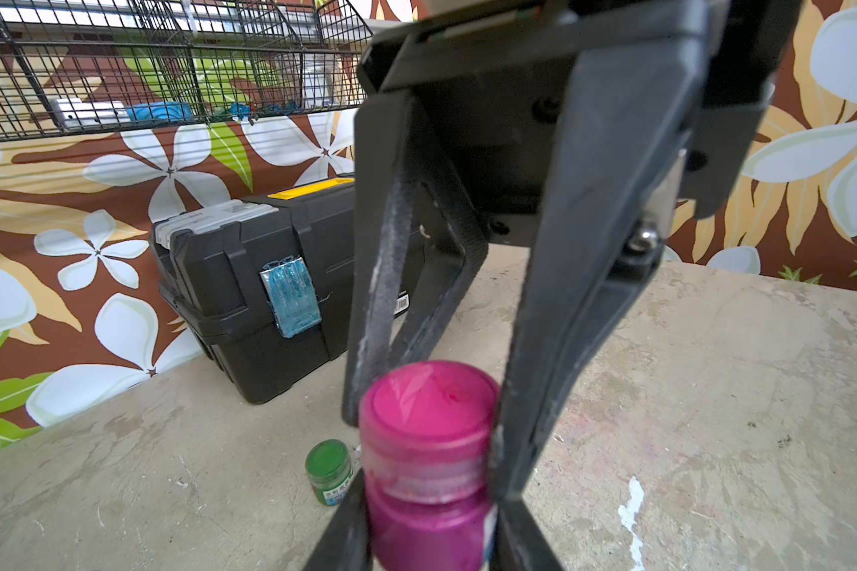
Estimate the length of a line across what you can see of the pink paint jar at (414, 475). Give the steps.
True size ≈ 2.4 cm
Endpoints: (366, 474), (485, 477)
Size in pixels = sqrt((485 - 366)^2 + (477 - 474)^2) = 119 px
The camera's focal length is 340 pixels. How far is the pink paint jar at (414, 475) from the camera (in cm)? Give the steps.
Depth = focal length * true size / size in pixels = 340 * 2.4 / 119 = 6.9 cm
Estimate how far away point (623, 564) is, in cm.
21.6
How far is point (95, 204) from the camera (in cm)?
40.9
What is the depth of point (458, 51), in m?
0.080
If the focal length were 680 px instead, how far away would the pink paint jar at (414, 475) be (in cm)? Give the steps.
Depth = focal length * true size / size in pixels = 680 * 2.4 / 119 = 13.7 cm
